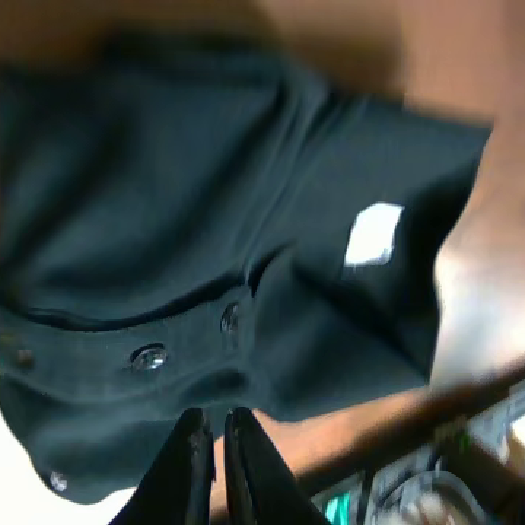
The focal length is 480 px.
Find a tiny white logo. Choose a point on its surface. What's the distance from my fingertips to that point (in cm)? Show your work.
Where the fingertips would meet: at (213, 431), depth ~ 9.5 cm
Tiny white logo: at (371, 247), depth ~ 26.9 cm
Ahead = object depth - fingertip depth = 26.9 - 9.5 = 17.4 cm
Right of the fingertips ~ 8.8 cm
Down from the fingertips ~ -4.3 cm
Straight-line distance = sqrt(ahead**2 + right**2 + down**2) = sqrt(17.4**2 + 8.8**2 + (-4.3)**2) = 20.0 cm
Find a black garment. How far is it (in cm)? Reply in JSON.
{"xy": [193, 165], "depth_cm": 18.5}
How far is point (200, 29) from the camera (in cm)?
20.4
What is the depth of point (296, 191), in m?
0.22
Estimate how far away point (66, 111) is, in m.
0.17
